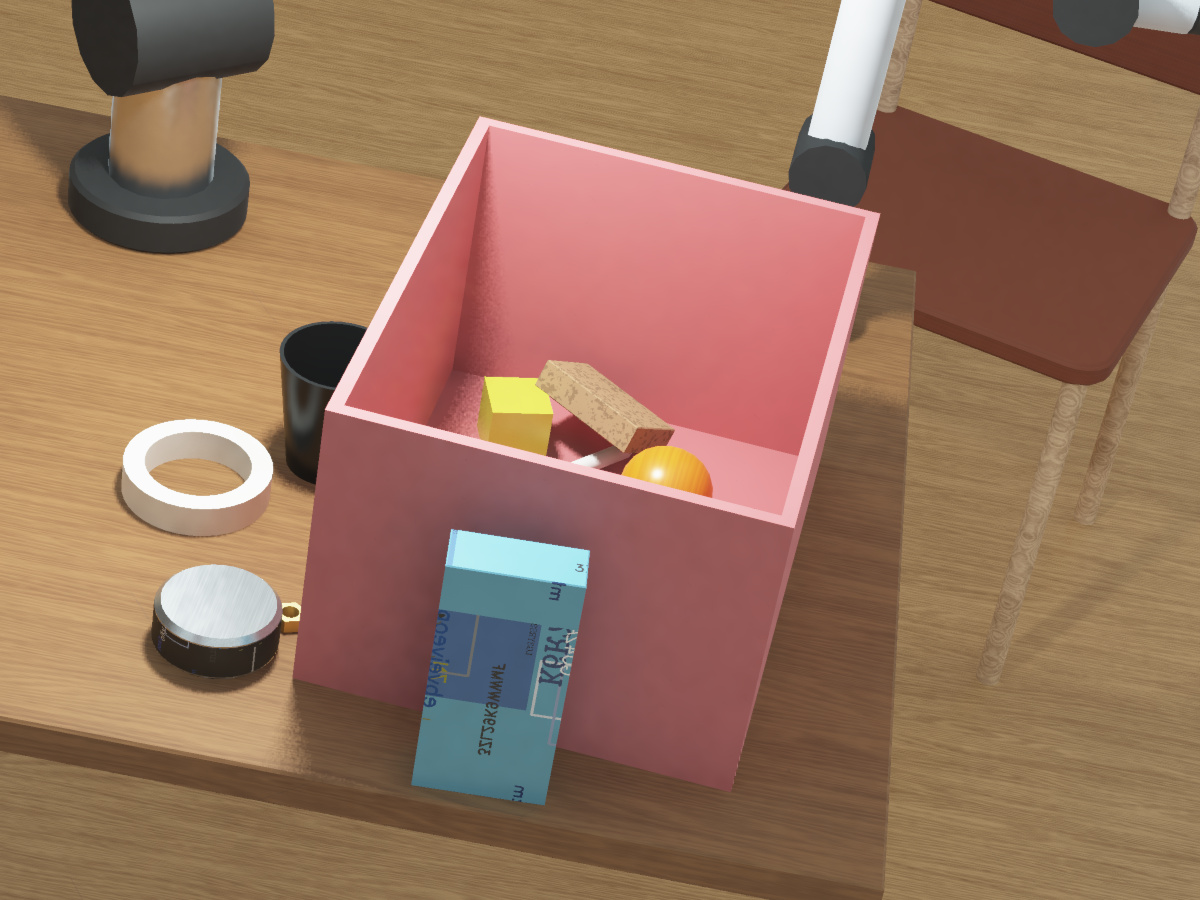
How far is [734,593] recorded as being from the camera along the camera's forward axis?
187.0 centimetres

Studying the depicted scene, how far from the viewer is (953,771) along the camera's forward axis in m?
3.377

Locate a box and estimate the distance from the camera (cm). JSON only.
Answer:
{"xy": [500, 666], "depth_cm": 185.6}

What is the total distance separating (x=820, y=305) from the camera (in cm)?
219.9

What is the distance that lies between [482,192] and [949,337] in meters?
1.190

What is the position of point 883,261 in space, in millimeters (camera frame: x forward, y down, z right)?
(3357, -212, 318)

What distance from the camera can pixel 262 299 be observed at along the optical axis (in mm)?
2342

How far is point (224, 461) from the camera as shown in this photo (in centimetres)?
216.0

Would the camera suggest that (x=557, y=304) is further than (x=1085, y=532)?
No

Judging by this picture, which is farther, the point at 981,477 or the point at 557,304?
the point at 981,477

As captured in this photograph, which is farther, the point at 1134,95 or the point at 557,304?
the point at 1134,95

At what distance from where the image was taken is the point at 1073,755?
343.2cm

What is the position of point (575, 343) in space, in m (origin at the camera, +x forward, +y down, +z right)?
(2.262, -0.081, -0.019)

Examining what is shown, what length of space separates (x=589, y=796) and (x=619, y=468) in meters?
0.361

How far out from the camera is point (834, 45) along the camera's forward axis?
2.275 metres

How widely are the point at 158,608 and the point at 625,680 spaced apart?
0.313 metres

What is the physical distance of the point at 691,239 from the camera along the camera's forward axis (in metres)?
2.191

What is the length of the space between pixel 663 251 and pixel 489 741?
46.7cm
